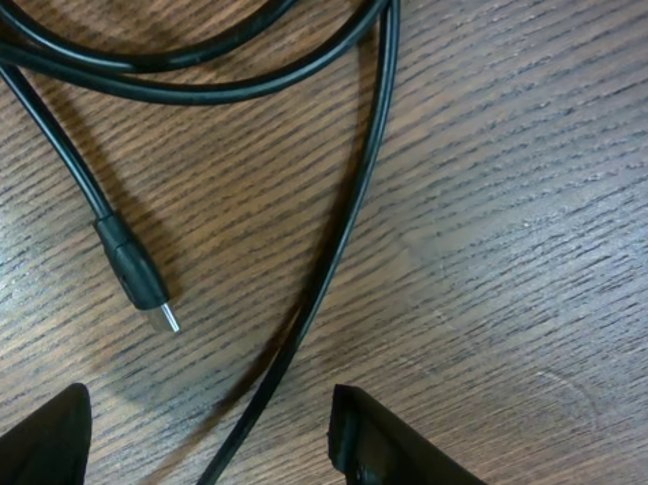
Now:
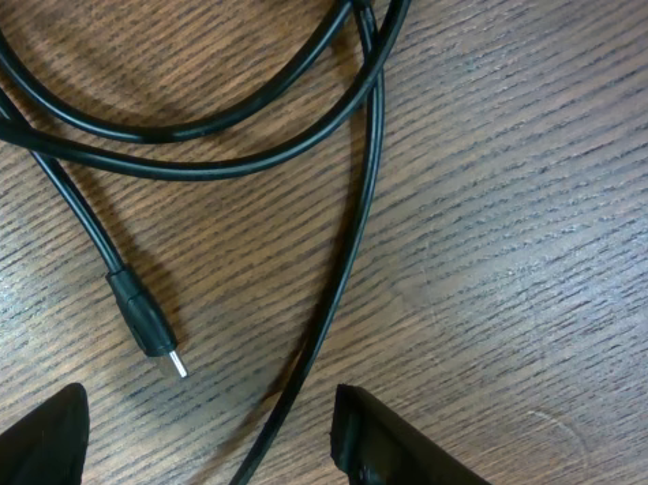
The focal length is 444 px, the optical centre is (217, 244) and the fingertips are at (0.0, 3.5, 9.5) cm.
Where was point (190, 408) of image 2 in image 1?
[184, 365]
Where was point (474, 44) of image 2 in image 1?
out of view
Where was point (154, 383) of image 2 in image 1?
[146, 339]
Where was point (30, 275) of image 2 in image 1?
[12, 223]
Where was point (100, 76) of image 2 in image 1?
[84, 1]
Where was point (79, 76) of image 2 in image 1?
[61, 1]
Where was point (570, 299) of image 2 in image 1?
[589, 253]
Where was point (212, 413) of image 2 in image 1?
[207, 371]
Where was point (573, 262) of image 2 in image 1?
[595, 214]
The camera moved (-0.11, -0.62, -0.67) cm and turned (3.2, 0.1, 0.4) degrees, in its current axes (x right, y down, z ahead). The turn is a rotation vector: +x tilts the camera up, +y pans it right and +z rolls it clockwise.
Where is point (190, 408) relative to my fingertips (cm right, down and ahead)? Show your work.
Same point in image 1: (184, 365)
Lens distortion: small
Corrected for the turn = (184, 365) rotated by (-3.2, -0.1, -0.4) degrees = (184, 392)
Parallax in y = 392 - 408 = -16 px
Pixels from centre = 392 - 244 = 148 px
Depth = (focal length * move down - pixels from centre * move ahead) / parallax = (444 * (-0.62) - 148 * (-0.67)) / (-16) = (-275.28 - (-99.16)) / (-16) = -176.12 / (-16) = 11.0 cm
Right of the camera = (x - centre x) * depth / focal length = (190 - 217) * 11.0 / 444 = -0.7 cm
Down from the camera = (y - centre y) * depth / focal length = (408 - 244) * 11.0 / 444 = 4.1 cm
Offset = (right, down, depth) - fingertips = (-0.7, 4.1, 11.0) - (0.0, 3.5, 9.5) = (-0.7, 0.6, 1.5) cm
Would closing now pinch that exact spot? maybe
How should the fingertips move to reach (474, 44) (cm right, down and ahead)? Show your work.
Same point in image 1: out of view, so can't triangulate
Depth ≈ 9.3 cm
Right of the camera = (x - centre x) * depth / focal length = (474 - 217) * 9.3 / 444 = 5.4 cm
Down from the camera = (y - centre y) * depth / focal length = (44 - 244) * 9.3 / 444 = -4.2 cm
Offset = (right, down, depth) - fingertips = (5.4, -4.2, 9.3) - (0.0, 3.5, 9.5) = (5.4, -7.7, -0.2) cm
Would closing now pinch that exact spot? no
